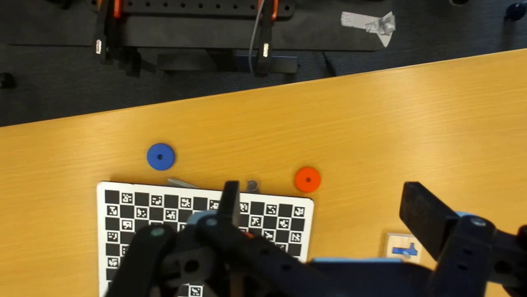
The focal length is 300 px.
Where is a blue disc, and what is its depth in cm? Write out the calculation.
Position in the image: (159, 155)
Edge pixels: (147, 156), (175, 156)
Apparent span = 175 - 147 = 28 px
Real span: about 3.9 cm
Depth = focal length * real span / apparent span = 300 * 3.9 / 28 = 41.8 cm
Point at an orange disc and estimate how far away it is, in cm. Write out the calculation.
Position in the image: (308, 175)
Edge pixels: (294, 179), (320, 179)
Apparent span = 320 - 294 = 26 px
Real span: about 3.7 cm
Depth = focal length * real span / apparent span = 300 * 3.7 / 26 = 42.7 cm
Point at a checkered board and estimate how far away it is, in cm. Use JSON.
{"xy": [134, 205], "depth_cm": 42.1}
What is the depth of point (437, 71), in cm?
42.9
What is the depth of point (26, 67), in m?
1.373
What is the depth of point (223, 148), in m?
0.433
